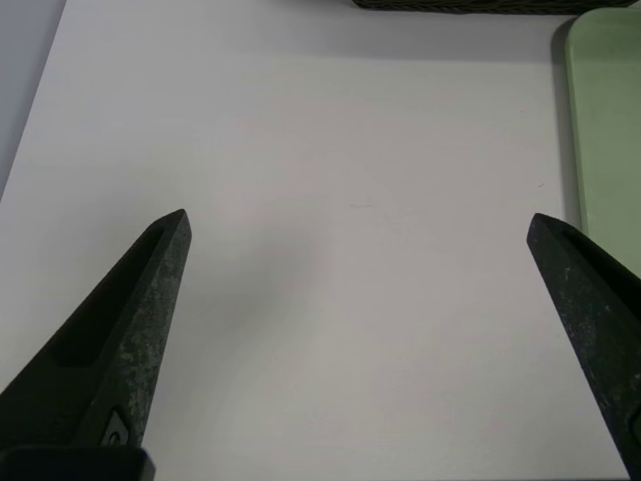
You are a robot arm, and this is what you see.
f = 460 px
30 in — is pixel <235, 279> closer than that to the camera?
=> Yep.
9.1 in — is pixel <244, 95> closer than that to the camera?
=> Nope.
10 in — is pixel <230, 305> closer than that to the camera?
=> Nope.
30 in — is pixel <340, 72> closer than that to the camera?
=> Yep.
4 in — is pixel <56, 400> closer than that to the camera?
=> Yep.
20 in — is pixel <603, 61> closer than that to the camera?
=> Yep.
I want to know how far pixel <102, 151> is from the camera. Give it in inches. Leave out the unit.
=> 14.1
